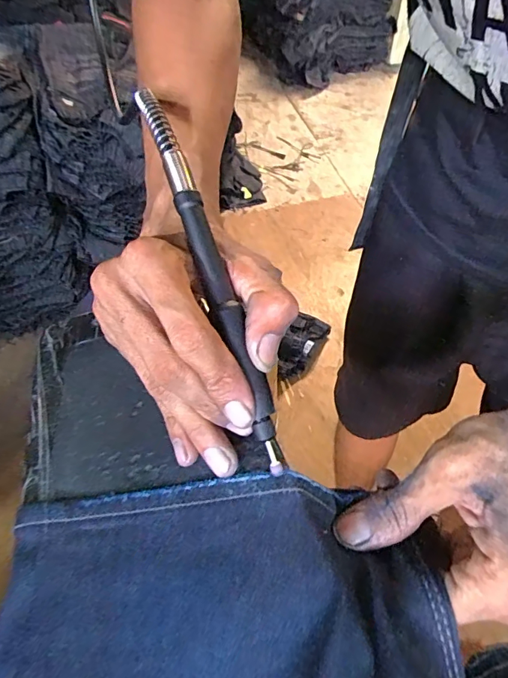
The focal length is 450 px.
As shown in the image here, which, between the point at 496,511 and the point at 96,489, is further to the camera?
the point at 96,489

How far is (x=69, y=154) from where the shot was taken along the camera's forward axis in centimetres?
115.9

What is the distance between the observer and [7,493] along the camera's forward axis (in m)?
1.250

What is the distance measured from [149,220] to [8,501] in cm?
124.5

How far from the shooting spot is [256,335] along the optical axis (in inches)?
8.40

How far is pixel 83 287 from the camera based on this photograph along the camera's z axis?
1525 millimetres

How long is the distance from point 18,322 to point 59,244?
0.319 meters

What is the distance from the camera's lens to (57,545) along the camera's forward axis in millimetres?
212

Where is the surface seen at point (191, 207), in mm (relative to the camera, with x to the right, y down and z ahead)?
(-32, -67, 229)

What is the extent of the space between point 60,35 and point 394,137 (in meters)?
1.246

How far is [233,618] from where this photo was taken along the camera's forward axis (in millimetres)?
186

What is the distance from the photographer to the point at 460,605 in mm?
189

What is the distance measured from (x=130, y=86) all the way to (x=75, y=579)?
132.7cm

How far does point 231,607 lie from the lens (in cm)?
18.8

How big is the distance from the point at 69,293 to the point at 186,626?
1472 mm

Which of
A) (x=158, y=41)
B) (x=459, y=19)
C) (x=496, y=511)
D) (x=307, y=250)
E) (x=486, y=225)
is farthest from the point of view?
(x=307, y=250)

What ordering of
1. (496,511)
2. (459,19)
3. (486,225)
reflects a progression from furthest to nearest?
1. (486,225)
2. (459,19)
3. (496,511)

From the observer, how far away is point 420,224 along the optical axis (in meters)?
0.440

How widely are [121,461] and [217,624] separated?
3.64 inches

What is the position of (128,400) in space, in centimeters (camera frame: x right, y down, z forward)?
(-7.2, 3.6, 26.0)

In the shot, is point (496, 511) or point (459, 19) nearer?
point (496, 511)

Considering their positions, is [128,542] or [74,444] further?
[74,444]

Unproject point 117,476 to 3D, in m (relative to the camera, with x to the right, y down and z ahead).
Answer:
(-0.071, 0.071, 0.232)
